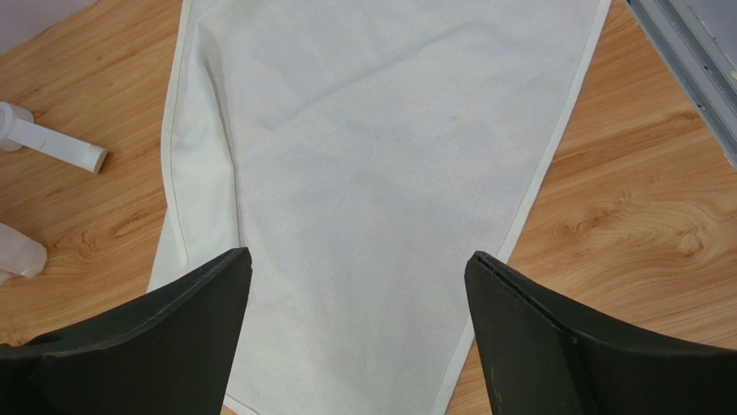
camera-to-spot at pixel (36, 272) minus camera-to-spot at pixel (732, 225)?
(a) 16 cm
(b) 26 cm
(c) 6 cm
(d) 10 cm
a
How far is the spot at pixel (291, 125) located from the spot at pixel (36, 272)?
(a) 34 cm
(b) 20 cm
a
Compute the depth difference, the spot at pixel (333, 186) minus the spot at pixel (427, 373).
(a) 2 cm
(b) 3 cm
(c) 1 cm
(d) 6 cm
d
Range to the spot at pixel (291, 125)?
(a) 19 cm
(b) 28 cm
(c) 43 cm
c
Can you tell how far the spot at pixel (583, 218) is from the camera?
(a) 21 cm
(b) 33 cm
b
Measure the spot at pixel (427, 373) to the spot at pixel (529, 307), straight line.
(a) 27 cm
(b) 50 cm
a
